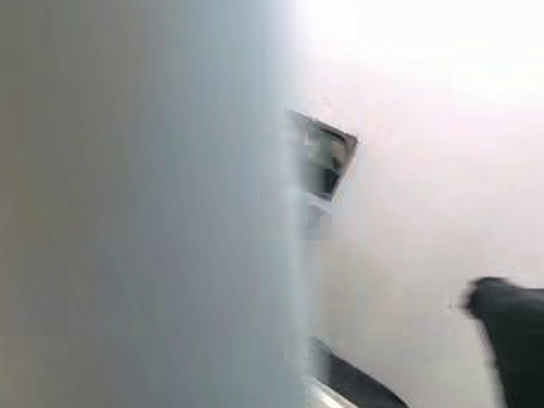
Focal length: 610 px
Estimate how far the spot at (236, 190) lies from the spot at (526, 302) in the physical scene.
roughly 5.8 cm
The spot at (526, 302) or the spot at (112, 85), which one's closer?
the spot at (112, 85)
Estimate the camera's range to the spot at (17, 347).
roughly 5.2 cm
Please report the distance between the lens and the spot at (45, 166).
roughly 4.4 cm
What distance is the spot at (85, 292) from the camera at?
roughly 4.8 cm
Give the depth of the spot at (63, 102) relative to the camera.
roughly 4.4 cm
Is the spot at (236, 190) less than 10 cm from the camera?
yes
